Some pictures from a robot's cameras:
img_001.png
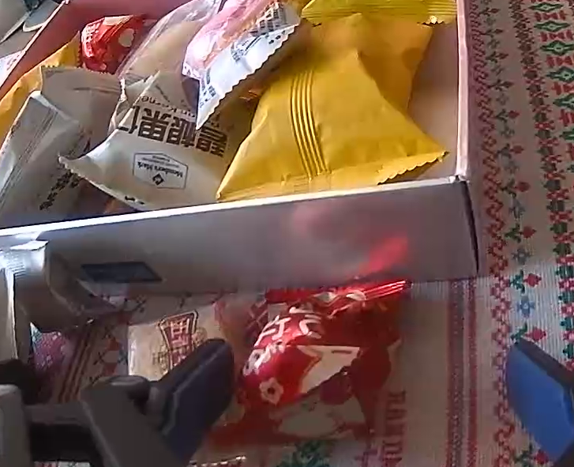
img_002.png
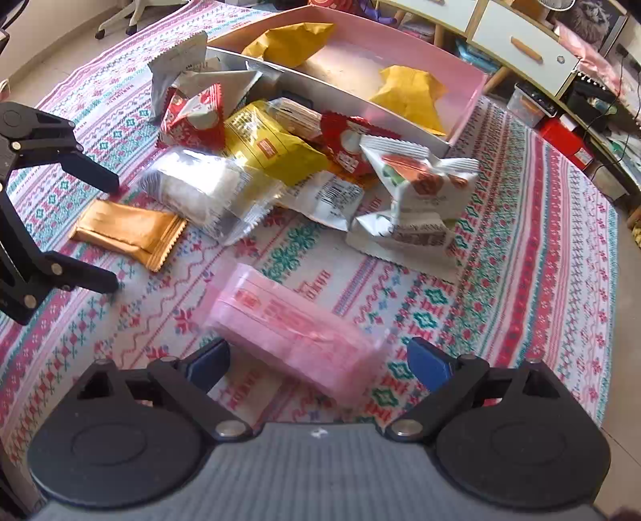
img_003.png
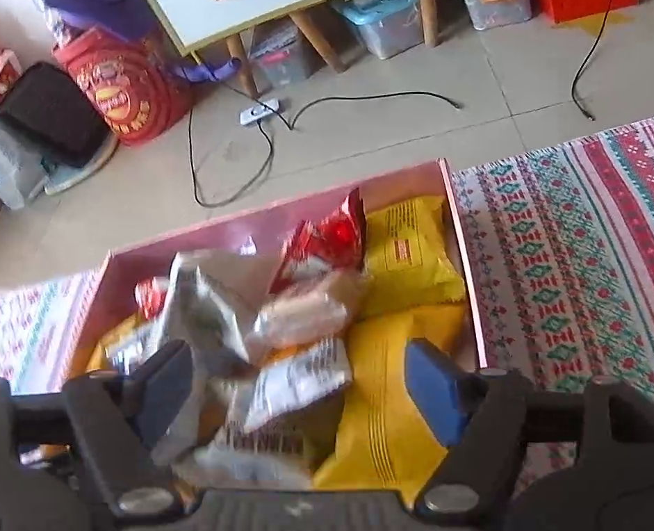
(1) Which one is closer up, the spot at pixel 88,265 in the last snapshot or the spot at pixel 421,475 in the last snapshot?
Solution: spot at pixel 421,475 in the last snapshot
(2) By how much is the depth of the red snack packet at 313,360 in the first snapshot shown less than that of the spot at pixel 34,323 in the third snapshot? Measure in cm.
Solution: 27.1
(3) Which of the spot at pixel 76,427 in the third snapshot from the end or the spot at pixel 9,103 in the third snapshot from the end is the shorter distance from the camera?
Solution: spot at pixel 76,427 in the third snapshot from the end
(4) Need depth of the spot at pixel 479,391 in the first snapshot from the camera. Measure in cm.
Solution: 15.6
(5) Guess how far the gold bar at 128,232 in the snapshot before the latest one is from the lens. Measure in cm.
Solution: 16.7
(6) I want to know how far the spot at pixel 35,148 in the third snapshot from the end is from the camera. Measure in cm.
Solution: 21.3
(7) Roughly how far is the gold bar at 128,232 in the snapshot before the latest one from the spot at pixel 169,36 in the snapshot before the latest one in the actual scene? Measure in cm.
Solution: 37.2
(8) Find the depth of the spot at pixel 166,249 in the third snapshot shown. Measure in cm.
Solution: 35.8
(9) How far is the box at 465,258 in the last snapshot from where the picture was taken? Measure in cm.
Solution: 24.3
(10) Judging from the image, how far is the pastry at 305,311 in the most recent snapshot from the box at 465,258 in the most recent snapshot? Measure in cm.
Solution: 8.0
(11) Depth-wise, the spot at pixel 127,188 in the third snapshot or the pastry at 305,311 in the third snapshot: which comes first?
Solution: pastry at 305,311 in the third snapshot
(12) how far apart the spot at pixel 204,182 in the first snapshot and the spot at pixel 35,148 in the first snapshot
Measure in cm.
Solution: 7.4
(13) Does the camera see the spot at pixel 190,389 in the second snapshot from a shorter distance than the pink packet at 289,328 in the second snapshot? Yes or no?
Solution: yes
